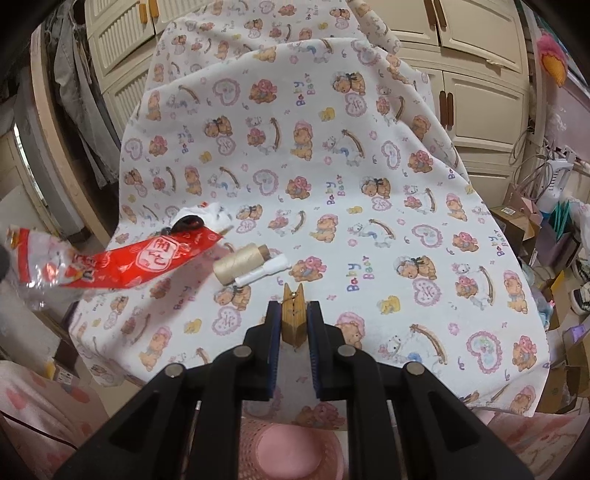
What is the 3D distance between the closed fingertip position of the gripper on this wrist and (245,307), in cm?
7.1

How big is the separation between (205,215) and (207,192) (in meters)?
0.053

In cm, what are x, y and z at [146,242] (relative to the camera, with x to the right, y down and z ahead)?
(-12.5, -0.6, 16.4)

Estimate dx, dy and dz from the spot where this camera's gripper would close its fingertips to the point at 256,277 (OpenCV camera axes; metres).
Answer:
(-0.035, -0.011, 0.075)

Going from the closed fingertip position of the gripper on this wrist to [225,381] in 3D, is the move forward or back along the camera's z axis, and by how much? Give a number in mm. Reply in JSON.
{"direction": "back", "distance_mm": 67}

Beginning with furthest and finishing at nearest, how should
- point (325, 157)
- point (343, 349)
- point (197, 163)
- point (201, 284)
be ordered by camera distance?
1. point (197, 163)
2. point (325, 157)
3. point (201, 284)
4. point (343, 349)

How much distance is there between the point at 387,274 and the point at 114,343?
28.6 cm

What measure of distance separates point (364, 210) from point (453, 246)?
0.109 meters

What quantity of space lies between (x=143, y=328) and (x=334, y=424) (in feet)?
0.643

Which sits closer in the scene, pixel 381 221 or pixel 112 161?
pixel 381 221

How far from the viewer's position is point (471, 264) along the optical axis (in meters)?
0.163

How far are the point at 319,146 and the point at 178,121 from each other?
18.9 centimetres

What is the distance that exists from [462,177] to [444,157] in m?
0.039

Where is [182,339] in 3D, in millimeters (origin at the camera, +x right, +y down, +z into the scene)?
(-97, 79, 170)

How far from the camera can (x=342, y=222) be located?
9.57 inches

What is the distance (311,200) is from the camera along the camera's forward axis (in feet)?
0.918

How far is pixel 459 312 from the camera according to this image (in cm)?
13.6

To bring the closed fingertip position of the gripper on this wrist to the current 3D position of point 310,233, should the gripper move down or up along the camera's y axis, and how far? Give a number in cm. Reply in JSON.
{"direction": "up", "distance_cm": 5.3}

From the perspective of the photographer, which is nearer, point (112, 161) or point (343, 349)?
point (343, 349)

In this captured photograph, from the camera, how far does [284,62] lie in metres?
0.187

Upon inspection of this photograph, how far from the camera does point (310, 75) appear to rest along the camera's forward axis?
196 millimetres

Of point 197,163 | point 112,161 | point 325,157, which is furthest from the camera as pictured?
point 112,161

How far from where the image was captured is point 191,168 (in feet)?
0.927

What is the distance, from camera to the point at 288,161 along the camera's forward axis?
0.267 meters

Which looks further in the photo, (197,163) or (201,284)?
(197,163)

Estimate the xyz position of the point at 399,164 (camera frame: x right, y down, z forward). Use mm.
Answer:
(131, -105, 242)

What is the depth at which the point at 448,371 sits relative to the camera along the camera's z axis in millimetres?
108
